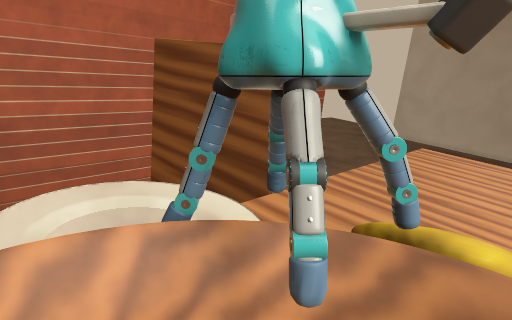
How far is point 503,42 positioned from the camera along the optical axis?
4.442 meters

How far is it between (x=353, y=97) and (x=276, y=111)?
0.197ft

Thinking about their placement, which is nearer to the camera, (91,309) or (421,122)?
(91,309)

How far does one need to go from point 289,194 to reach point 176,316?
3.85 inches

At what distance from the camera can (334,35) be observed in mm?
168

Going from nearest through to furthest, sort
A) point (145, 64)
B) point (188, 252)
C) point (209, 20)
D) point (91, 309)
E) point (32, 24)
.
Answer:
point (91, 309) → point (188, 252) → point (32, 24) → point (145, 64) → point (209, 20)

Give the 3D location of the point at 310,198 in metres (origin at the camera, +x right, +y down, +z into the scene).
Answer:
(0.022, 0.015, 0.147)

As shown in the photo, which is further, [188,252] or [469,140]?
[469,140]

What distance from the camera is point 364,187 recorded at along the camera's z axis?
60.2 centimetres

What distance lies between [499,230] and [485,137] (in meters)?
4.981

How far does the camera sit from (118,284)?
0.604 ft

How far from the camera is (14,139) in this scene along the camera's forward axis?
1842 mm

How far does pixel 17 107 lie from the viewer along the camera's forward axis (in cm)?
181.6

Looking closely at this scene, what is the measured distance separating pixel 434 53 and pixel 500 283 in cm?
553.5

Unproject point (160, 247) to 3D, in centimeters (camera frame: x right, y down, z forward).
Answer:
(-5.1, 4.7, 19.6)

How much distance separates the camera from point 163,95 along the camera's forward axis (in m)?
0.951

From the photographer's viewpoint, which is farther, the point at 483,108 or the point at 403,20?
the point at 483,108

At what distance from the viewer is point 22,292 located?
0.526 feet

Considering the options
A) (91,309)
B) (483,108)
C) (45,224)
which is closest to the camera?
(91,309)

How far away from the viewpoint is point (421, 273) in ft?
0.645

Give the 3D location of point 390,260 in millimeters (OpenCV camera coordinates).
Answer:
(75, 56, 203)

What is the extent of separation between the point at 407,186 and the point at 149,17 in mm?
2287

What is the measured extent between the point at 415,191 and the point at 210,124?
12.5cm
